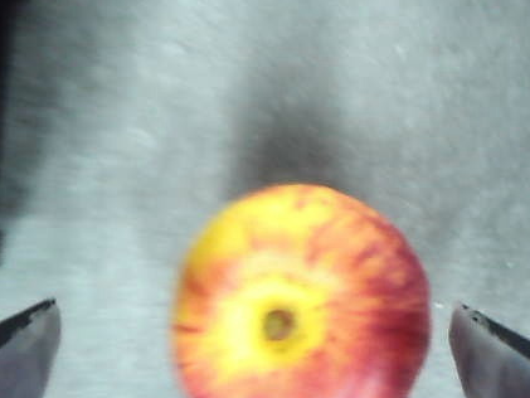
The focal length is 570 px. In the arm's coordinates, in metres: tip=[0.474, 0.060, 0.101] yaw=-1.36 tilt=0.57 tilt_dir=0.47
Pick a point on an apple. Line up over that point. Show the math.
Apple: pixel (298, 323)
Where the gripper would land: (282, 338)
Gap right in the image ≈ 0.004 m
Gap up in the image ≈ 0.003 m
Image right, in the arm's axes = (cos(yaw), sin(yaw)) = (cos(-1.36), sin(-1.36)) = (0.209, -0.978)
Image up, in the arm's axes = (-sin(yaw), cos(yaw)) = (0.978, 0.209)
Move = gap right × image right + gap up × image up = 0.004 × (0.209, -0.978) + 0.003 × (0.978, 0.209) = (0.004, -0.003) m
Goal = tip + move = (0.474, 0.060) + (0.004, -0.003) = (0.478, 0.057) m
Distance to move = √(0.004² + (-0.003)²) = 0.005 m
Lined up before the move (within 0.02 m)? 0.005 < 0.02, so yes
